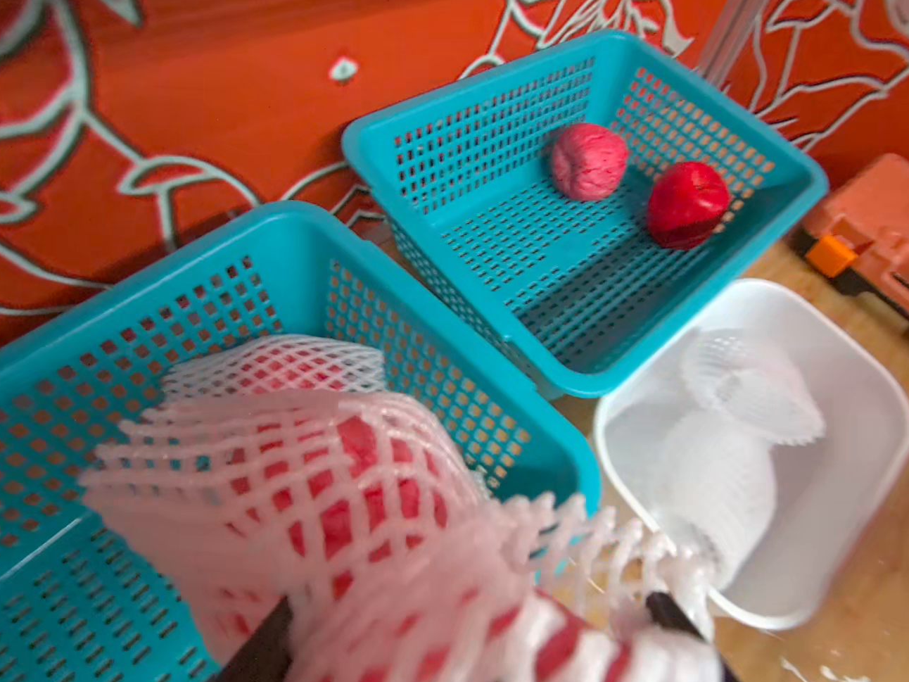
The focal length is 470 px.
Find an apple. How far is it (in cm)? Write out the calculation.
Location: (691, 198)
Edge pixels: (652, 190), (719, 222)
Size in pixels = √((719 − 652)² + (222 − 190)²) = 74 px
Actual size ≈ 6.9 cm
Depth = focal length × actual size / size in pixels = 470 × 6.9 / 74 = 43.8 cm
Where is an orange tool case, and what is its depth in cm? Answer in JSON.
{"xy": [893, 236], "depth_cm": 47.0}
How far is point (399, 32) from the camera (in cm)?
35.1
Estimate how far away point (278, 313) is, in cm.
33.6
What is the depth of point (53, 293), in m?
0.31
